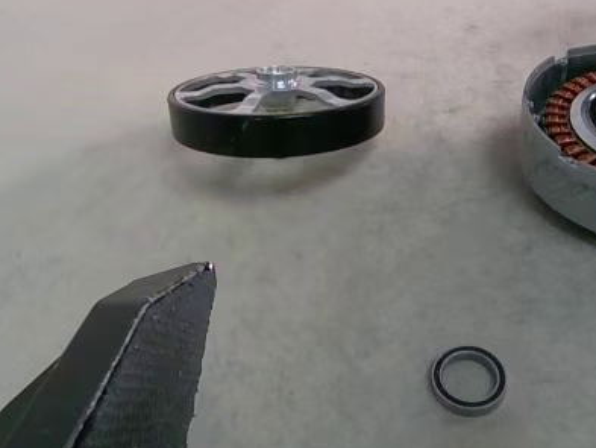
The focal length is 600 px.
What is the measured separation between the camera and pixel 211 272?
10.4 cm

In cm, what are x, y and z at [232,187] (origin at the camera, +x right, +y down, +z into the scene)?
(-2.5, -1.4, 23.4)

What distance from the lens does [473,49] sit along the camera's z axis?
11.62 inches

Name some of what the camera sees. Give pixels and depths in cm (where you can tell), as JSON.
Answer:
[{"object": "rotor", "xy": [276, 113], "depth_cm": 20.2}, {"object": "washer ring", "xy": [469, 380]}]

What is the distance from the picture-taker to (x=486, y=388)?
0.154m

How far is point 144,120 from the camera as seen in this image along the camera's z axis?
280mm

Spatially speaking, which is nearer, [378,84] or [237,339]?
[237,339]

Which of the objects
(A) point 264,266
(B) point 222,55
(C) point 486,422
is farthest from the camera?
(B) point 222,55

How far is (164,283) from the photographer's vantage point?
0.288 feet

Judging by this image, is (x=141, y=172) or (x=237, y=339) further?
(x=141, y=172)

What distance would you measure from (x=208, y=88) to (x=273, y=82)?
1.02 inches

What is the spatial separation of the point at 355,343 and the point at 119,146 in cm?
14.9

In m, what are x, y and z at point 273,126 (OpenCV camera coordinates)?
(-0.008, -0.032, 0.197)

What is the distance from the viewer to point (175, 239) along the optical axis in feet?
0.709

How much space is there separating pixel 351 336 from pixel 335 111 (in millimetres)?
76

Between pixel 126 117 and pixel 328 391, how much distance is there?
7.00 inches

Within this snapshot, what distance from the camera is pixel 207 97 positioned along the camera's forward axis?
0.234 meters

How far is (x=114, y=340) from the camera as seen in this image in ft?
0.233
